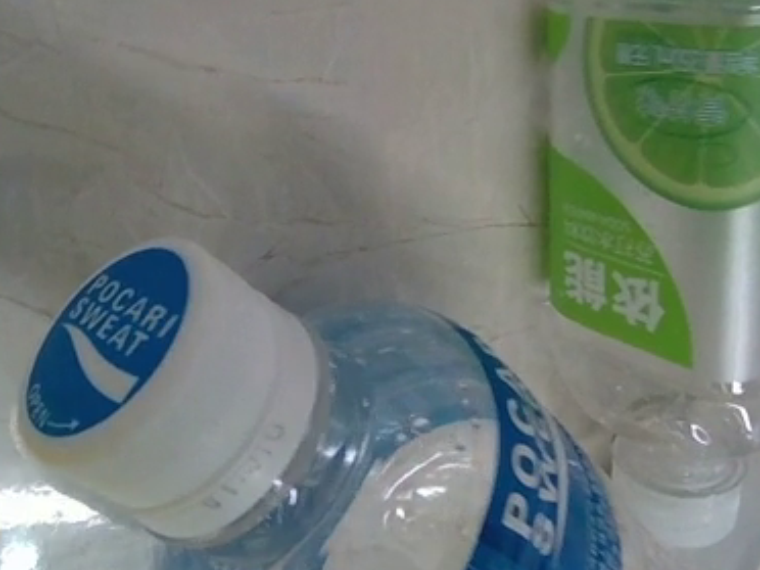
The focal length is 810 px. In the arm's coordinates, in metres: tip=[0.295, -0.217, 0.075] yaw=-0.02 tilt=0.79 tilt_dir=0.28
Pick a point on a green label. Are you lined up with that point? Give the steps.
Green label: pixel (609, 280)
Where the gripper would land, going straight down: (344, 458)
Error right in the image ≈ 0.092 m
Error up in the image ≈ -0.006 m, ignoring height (the point only appears above the landing spot because of the viewpoint)
Image right, in the arm's axes = (cos(yaw), sin(yaw)) = (cos(-0.02), sin(-0.02)) = (1.000, -0.020)
Image up, in the arm's axes = (-sin(yaw), cos(yaw)) = (0.020, 1.000)
Move = error right × image right + error up × image up = 0.092 × (1.000, -0.020) + (-0.006) × (0.020, 1.000) = (0.092, -0.008) m
Goal = tip + move = (0.295, -0.217) + (0.092, -0.008) = (0.387, -0.225) m
Distance to move = √(0.092² + (-0.008)²) = 0.092 m
Lined up (within 0.02 m)? 0.092 ≥ 0.02, so no
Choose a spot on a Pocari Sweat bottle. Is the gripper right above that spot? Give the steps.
Pocari Sweat bottle: pixel (360, 497)
Where the gripper would land, going straight down: (344, 458)
Error right in the image ≈ 0.001 m
Error up in the image ≈ -0.005 m
Image right, in the arm's axes = (cos(yaw), sin(yaw)) = (cos(-0.02), sin(-0.02)) = (1.000, -0.020)
Image up, in the arm's axes = (-sin(yaw), cos(yaw)) = (0.020, 1.000)
Move = error right × image right + error up × image up = 0.001 × (1.000, -0.020) + (-0.005) × (0.020, 1.000) = (0.001, -0.005) m
Goal = tip + move = (0.295, -0.217) + (0.001, -0.005) = (0.296, -0.222) m
Distance to move = √(0.001² + (-0.005)²) = 0.005 m
Lined up (within 0.02 m)? 0.005 < 0.02, so yes
